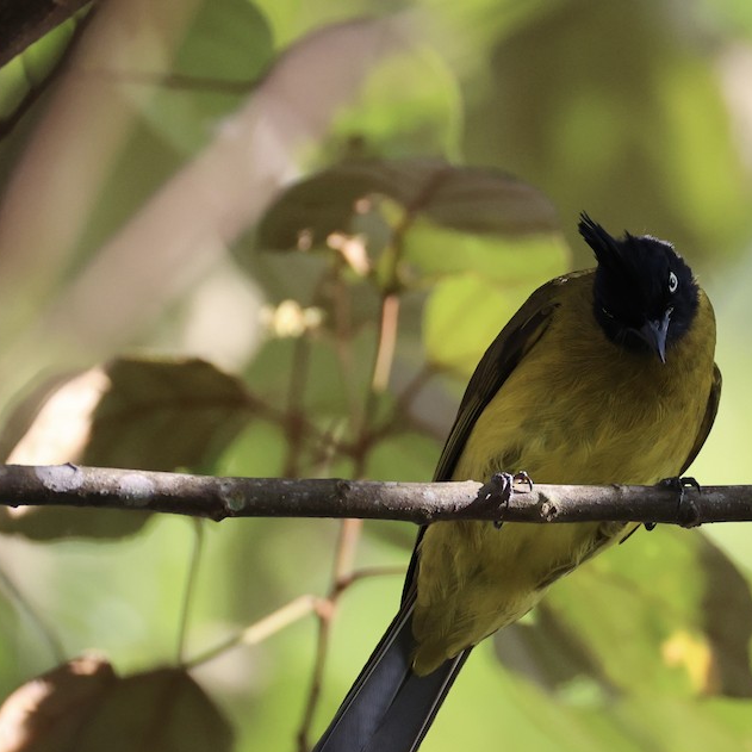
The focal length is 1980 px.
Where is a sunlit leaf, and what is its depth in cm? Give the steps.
Location: (408, 191)
Edges: (265, 213), (542, 196)
Size in the image = sqrt((542 - 265)**2 + (213 - 196)**2) = 278 px
Physical size ~ 6.1 cm
Distance = focal length * physical size / size in the image = 1980 * 6.1 / 278 = 43.4 cm
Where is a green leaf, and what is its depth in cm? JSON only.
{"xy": [675, 629], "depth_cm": 44.0}
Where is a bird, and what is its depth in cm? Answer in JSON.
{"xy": [483, 578], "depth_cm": 51.1}
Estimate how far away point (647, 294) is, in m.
0.51
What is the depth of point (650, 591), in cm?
44.5
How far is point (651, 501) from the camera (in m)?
0.41
